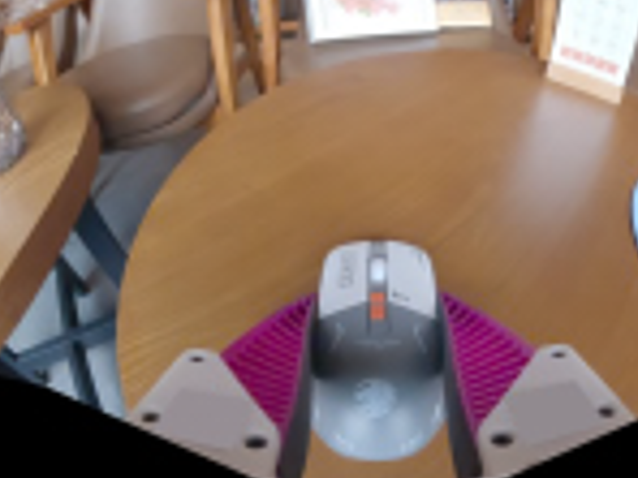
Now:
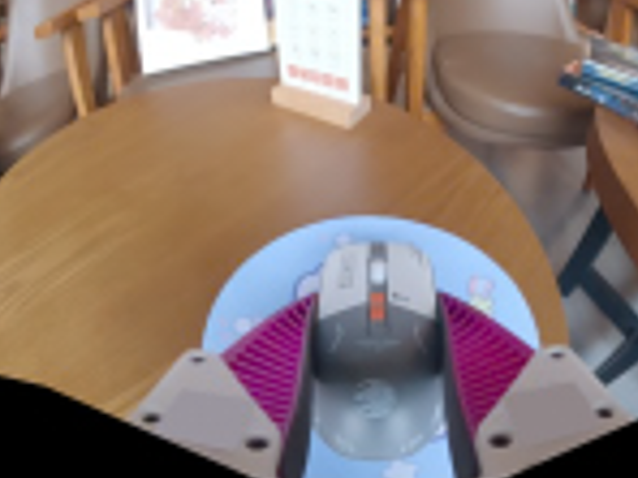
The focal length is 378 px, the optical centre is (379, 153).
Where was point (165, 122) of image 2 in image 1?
[449, 82]
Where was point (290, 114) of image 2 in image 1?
[561, 87]
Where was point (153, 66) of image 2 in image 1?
[322, 34]
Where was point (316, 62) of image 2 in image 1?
[594, 48]
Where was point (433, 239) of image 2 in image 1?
out of view
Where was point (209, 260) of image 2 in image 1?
[603, 198]
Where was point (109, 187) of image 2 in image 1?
[441, 139]
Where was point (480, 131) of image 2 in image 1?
hidden
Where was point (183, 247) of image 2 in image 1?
[574, 190]
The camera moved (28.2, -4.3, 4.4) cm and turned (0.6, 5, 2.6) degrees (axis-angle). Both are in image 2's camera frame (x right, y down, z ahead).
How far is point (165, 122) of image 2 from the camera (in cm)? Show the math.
In image 1: (449, 82)
Lens distortion: too large to triangulate
Depth ≈ 38.0 cm
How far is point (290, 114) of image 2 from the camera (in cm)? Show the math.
In image 1: (561, 87)
Lens distortion: too large to triangulate
Depth ≈ 39.7 cm
